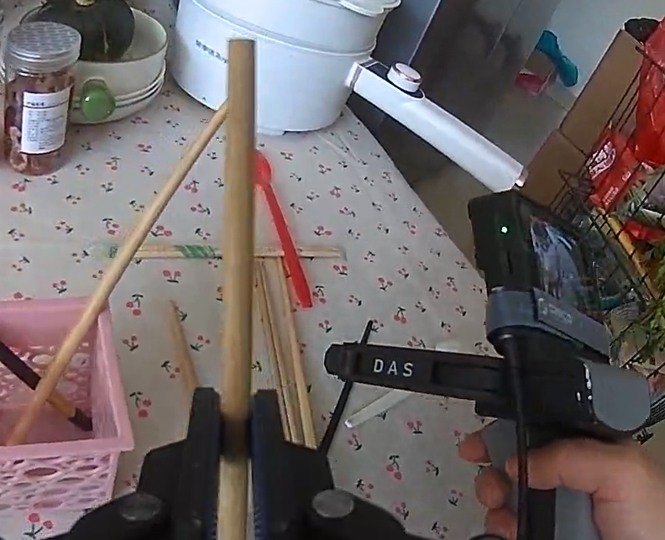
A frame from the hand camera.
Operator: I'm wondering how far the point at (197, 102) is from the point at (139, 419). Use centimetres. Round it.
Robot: 35 cm
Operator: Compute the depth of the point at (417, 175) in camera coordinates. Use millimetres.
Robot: 1159 mm
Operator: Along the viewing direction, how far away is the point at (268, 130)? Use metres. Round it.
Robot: 0.54 m
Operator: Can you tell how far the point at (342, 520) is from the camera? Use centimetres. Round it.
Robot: 8 cm
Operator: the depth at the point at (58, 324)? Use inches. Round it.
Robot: 8 in
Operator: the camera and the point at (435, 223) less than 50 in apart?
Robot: Yes
